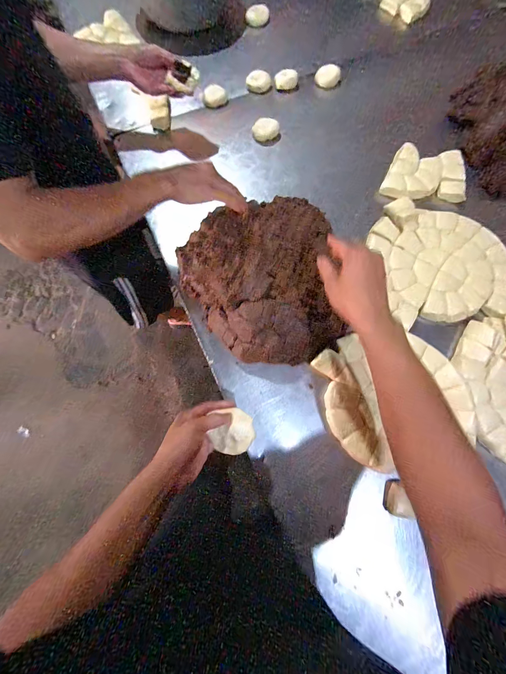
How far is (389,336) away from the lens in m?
0.336

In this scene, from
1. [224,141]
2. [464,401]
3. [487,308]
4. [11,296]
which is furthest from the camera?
[224,141]

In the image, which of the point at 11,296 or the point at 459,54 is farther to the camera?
the point at 459,54

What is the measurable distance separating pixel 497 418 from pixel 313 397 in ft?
1.110

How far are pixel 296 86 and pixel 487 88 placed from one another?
0.484 metres

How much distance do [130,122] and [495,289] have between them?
0.941 m

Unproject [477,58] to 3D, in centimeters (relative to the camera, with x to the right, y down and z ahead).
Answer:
(60.4, -74.9, 77.3)

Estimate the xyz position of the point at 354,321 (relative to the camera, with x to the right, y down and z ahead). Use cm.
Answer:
(12.8, -2.0, 36.0)

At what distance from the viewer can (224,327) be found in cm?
53.4

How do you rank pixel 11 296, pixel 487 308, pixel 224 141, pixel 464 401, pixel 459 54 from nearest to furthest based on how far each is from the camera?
pixel 11 296 < pixel 464 401 < pixel 487 308 < pixel 224 141 < pixel 459 54

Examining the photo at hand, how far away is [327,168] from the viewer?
0.714 m

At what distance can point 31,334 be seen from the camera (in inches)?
17.36

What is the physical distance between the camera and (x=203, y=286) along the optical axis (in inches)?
20.63

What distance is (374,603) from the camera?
18.36 inches

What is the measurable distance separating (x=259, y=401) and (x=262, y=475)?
0.130 meters

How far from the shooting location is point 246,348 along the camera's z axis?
511mm

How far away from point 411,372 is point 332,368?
0.221 meters

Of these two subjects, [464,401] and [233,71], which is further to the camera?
[233,71]

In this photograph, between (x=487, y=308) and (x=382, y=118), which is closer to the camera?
(x=487, y=308)

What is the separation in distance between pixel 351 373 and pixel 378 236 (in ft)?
1.070

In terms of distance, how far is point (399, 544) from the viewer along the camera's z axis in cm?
48.0

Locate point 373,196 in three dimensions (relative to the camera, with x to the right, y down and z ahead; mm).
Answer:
(292, -342, 697)

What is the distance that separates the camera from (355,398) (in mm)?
530
